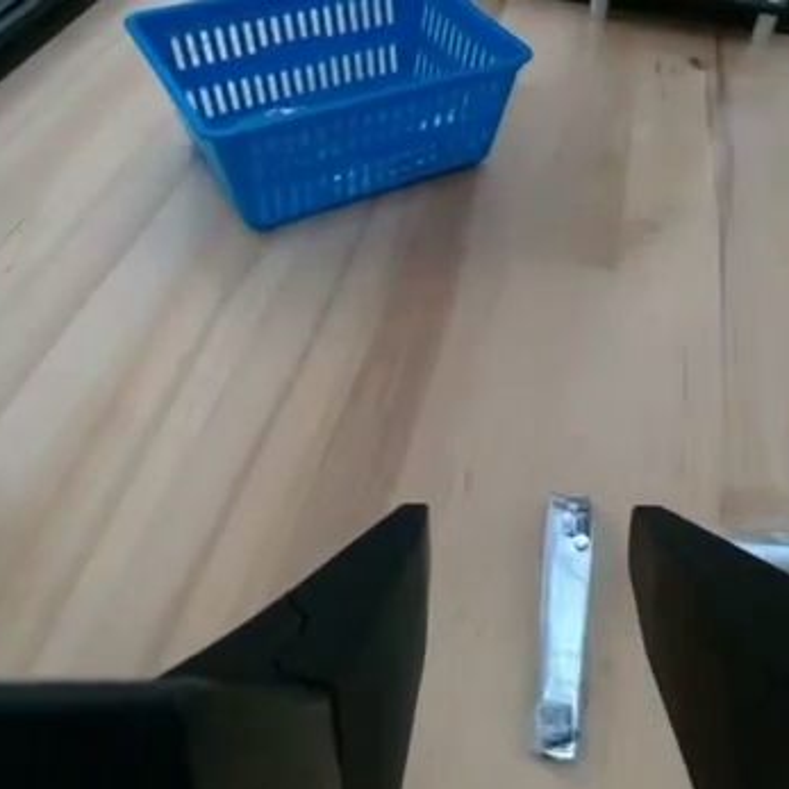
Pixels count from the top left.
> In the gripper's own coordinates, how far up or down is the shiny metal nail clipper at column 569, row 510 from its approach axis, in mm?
down: 54
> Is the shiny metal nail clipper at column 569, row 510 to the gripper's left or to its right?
right
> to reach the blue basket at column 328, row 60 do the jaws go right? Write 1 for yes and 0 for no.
0
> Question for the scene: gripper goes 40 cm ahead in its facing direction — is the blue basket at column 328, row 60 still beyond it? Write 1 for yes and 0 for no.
0
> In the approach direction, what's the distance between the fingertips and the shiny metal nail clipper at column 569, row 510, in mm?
116
